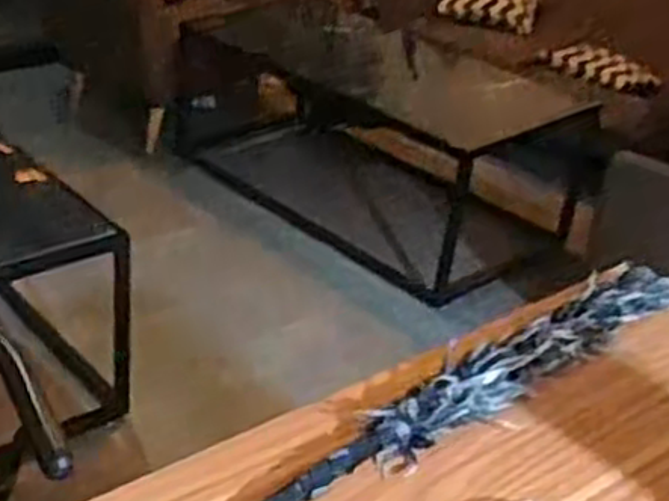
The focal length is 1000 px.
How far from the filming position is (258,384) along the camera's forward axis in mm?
2668

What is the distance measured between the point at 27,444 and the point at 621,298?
64.5 centimetres

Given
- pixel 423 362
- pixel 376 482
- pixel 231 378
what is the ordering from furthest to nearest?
pixel 231 378 → pixel 423 362 → pixel 376 482

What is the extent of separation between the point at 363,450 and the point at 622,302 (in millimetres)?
396

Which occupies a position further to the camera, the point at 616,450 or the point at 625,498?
the point at 616,450

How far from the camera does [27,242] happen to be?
2.38 metres

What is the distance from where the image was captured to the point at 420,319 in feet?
8.73

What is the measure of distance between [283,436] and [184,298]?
187.0cm

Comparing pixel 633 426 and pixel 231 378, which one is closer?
pixel 633 426

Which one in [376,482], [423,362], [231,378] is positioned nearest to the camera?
[376,482]

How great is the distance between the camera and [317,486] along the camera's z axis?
830 millimetres

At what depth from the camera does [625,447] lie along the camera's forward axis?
99.7 centimetres

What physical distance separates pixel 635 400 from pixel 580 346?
71mm

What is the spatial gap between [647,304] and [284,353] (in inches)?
65.07

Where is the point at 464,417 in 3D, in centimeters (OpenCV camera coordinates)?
(11.6, 15.2, 92.8)

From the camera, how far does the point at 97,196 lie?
285.2 centimetres

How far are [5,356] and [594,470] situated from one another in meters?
0.56

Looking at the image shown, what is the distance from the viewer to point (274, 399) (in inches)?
103.96

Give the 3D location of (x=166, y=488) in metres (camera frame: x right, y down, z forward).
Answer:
(-0.144, 0.205, 0.846)

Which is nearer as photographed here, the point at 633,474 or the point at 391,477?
the point at 391,477

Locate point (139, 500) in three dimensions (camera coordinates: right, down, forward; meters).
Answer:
(-0.165, 0.212, 0.830)

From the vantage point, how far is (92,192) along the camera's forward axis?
113.19 inches

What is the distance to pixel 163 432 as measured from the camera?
263.4 cm
